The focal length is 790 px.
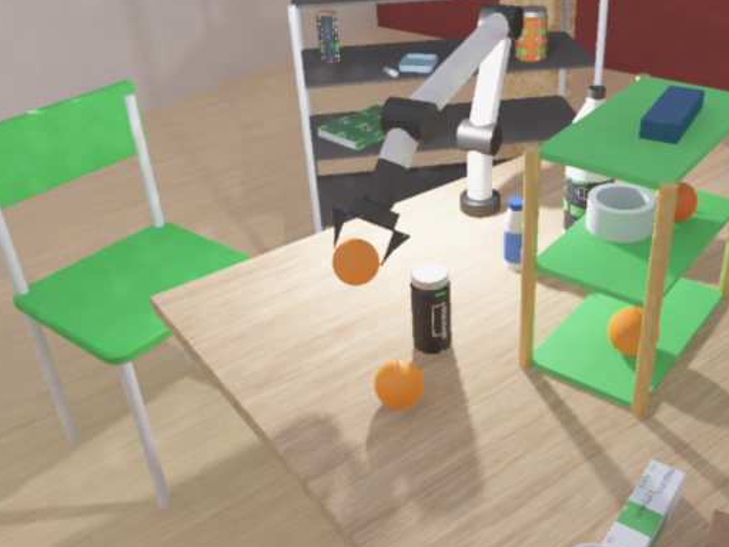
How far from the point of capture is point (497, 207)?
1582 millimetres

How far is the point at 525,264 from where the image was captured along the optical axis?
1.088 meters

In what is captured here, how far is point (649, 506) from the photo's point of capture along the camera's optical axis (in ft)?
2.970

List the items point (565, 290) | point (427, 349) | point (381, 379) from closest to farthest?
point (381, 379)
point (427, 349)
point (565, 290)

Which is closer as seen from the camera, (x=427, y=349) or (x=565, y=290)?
(x=427, y=349)

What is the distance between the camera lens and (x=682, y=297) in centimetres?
128.4

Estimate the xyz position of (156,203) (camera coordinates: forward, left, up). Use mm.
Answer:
(2120, 537, 183)

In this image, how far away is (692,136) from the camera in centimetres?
100.6

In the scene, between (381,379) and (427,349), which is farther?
(427,349)

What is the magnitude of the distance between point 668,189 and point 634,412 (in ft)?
1.141

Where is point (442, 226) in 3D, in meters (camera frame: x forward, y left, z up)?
(1.568, -0.156, 0.094)

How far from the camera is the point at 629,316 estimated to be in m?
1.142

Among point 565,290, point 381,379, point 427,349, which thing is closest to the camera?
point 381,379

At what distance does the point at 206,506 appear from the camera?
6.366ft

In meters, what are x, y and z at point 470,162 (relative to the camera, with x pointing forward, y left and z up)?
(1.545, -0.208, 0.219)

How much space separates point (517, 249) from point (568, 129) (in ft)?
1.207

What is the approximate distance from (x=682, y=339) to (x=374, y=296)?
1.688 ft

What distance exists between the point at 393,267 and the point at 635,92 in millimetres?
534

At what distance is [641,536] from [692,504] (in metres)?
0.118

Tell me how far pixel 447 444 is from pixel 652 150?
1.551ft

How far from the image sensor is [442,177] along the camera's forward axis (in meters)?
2.403

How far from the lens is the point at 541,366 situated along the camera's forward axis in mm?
1174
